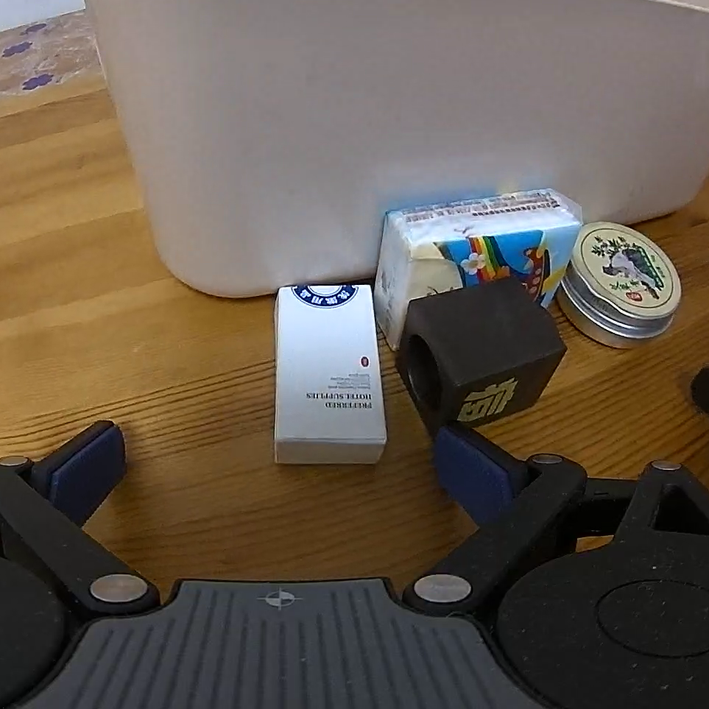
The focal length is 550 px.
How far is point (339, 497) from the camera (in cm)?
15.0
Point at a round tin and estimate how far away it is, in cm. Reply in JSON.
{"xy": [620, 291], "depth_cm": 17.4}
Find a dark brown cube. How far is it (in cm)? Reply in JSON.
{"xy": [481, 351], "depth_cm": 14.6}
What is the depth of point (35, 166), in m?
0.276
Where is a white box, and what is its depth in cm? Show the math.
Pixel: (329, 405)
Edges: (276, 374), (379, 374)
Apparent size = 379 - 276 = 103 px
True size: about 3.1 cm
Depth = focal length * true size / apparent size = 550 * 3.1 / 103 = 16.6 cm
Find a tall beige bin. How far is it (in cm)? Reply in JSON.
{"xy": [313, 65], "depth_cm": 12.3}
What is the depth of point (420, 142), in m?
0.146
